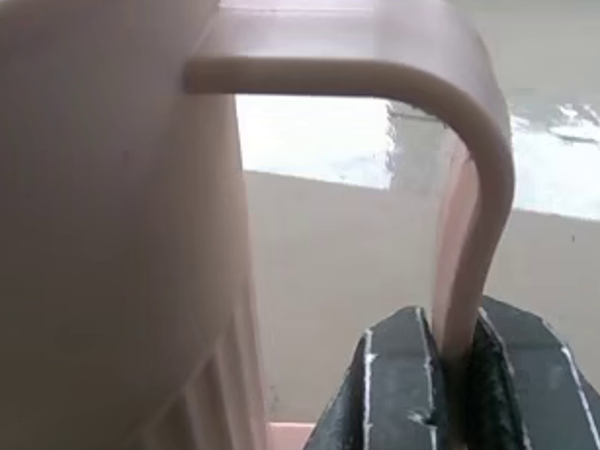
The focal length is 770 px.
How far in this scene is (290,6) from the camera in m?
0.08

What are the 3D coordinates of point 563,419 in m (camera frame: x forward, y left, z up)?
(0.068, -0.024, -0.018)

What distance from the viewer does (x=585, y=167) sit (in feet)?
0.73

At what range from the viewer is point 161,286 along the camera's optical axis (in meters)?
0.08

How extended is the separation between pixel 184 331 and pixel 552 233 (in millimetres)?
139

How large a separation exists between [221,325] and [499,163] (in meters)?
0.04

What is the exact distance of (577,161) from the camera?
0.22 meters

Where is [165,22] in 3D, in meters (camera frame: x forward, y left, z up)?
(0.069, 0.012, 0.018)

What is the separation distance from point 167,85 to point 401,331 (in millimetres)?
34

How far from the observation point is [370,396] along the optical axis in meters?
0.07

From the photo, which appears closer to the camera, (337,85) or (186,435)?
(337,85)

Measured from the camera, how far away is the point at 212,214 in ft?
0.27

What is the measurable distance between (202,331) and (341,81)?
33mm

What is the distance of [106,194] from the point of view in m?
0.07

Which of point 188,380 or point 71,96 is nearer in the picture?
point 71,96

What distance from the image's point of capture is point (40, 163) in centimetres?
6.5

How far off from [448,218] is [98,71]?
0.120 ft

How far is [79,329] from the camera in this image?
7.4 cm

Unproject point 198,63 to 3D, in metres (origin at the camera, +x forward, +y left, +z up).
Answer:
(0.073, 0.009, 0.015)
